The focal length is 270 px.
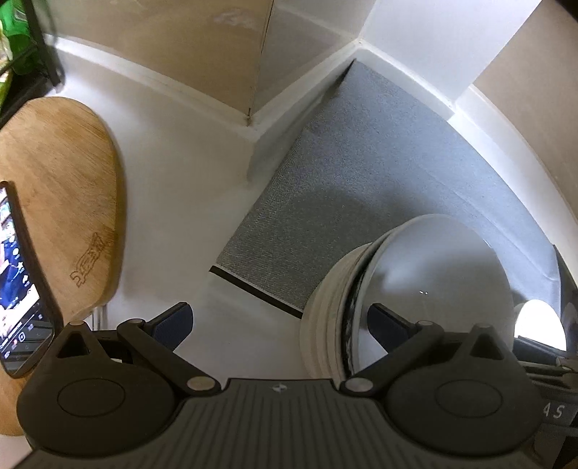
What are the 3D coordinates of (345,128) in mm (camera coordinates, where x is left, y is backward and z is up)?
(-57, -238, 108)

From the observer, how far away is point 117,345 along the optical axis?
7.8 cm

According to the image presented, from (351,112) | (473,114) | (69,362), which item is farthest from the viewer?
(473,114)

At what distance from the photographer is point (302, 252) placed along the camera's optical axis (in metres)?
0.199

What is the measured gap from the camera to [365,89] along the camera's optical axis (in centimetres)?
25.4

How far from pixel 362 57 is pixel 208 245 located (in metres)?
0.282

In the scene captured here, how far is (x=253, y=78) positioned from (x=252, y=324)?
156mm

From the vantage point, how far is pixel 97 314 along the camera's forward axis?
0.144 metres

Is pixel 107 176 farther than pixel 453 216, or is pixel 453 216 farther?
pixel 453 216

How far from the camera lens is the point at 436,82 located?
248mm

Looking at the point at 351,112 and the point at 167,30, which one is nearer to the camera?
the point at 167,30

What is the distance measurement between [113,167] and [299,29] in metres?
0.164

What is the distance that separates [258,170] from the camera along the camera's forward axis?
21.0cm

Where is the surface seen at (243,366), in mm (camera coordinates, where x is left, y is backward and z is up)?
(28, -165, -84)

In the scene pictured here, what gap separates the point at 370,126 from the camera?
0.250 m

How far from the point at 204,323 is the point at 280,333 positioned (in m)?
0.052

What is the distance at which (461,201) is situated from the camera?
262mm
